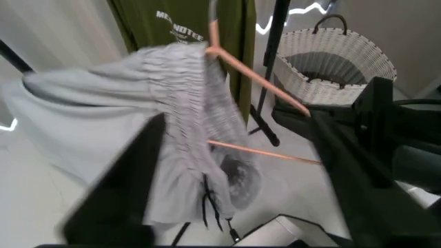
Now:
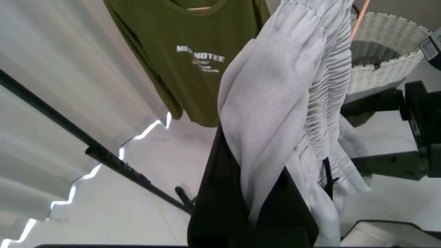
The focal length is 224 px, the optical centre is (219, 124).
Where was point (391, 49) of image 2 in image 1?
[361, 74]
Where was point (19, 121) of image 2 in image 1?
out of view
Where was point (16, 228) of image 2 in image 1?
out of view
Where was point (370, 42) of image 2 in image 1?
[346, 60]
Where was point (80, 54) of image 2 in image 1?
out of view
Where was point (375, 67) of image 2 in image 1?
[340, 87]
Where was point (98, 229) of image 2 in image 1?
[39, 165]
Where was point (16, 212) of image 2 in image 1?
out of view
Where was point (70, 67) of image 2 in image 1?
out of view
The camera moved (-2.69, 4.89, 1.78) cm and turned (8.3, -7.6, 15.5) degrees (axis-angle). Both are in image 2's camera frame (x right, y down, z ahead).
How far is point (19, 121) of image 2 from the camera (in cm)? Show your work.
In image 1: out of view, so can't triangulate
Depth ≈ 105.7 cm
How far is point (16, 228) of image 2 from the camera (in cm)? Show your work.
In image 1: out of view, so can't triangulate
Depth ≈ 133.9 cm
